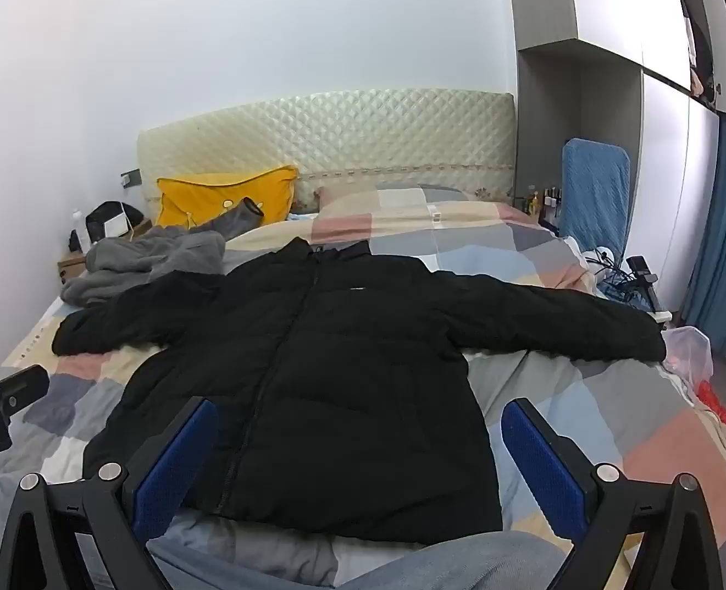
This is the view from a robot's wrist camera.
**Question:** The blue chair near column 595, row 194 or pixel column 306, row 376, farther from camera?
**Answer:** The blue chair near column 595, row 194.

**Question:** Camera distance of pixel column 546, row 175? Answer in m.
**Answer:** 1.361 meters.

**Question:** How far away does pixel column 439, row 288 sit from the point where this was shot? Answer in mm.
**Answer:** 636 millimeters.

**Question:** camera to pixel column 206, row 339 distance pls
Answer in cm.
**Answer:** 56.3 centimeters.

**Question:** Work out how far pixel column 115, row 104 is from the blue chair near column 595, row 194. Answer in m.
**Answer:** 2.164 meters.

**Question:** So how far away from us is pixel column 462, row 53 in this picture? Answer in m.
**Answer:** 1.157 meters.

